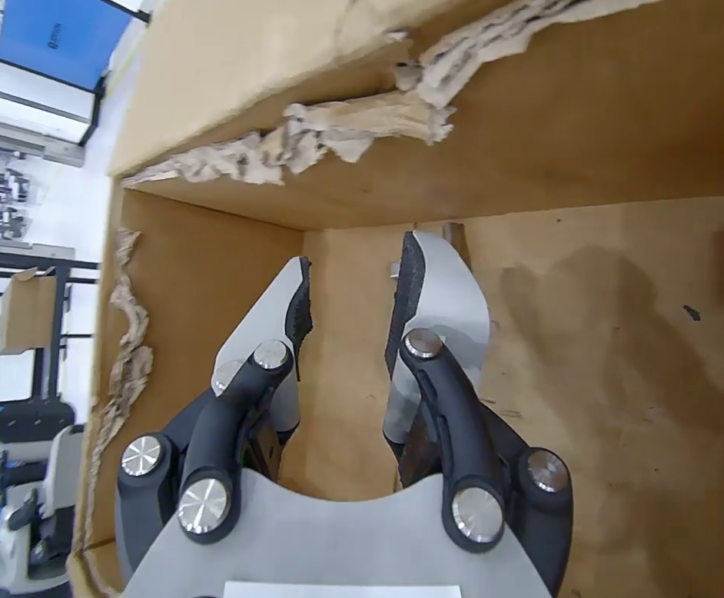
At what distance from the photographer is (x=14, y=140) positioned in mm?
3406

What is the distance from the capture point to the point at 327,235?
0.972 ft

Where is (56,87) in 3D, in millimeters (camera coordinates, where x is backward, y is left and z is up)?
(-3445, 3242, 2203)

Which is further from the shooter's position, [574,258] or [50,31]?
[50,31]

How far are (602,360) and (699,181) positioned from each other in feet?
0.29

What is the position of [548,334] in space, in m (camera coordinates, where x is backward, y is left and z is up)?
(-0.191, -0.095, -0.019)

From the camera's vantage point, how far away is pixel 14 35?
9.433 feet

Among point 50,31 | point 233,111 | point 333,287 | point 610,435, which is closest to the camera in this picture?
point 233,111

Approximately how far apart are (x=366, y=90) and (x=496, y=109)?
39 millimetres

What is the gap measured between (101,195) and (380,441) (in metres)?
3.88

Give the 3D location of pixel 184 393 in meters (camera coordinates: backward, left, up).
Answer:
(-0.247, 0.118, -0.063)

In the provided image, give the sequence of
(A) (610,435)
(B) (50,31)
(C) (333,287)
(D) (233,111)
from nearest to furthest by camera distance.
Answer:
(D) (233,111)
(A) (610,435)
(C) (333,287)
(B) (50,31)

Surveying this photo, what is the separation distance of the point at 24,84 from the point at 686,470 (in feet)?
17.02

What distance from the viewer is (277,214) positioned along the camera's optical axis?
25.2 centimetres

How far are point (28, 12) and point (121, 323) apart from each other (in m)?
4.47

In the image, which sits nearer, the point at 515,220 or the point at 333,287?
the point at 515,220

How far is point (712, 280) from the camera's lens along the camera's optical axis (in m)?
0.15

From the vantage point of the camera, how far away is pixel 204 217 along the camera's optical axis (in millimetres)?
245

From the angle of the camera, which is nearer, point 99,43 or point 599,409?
point 599,409

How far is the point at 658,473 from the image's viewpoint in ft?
0.52

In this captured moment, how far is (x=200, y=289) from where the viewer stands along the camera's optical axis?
249 millimetres

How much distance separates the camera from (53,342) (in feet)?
3.29

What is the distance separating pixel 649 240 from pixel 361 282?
0.18m
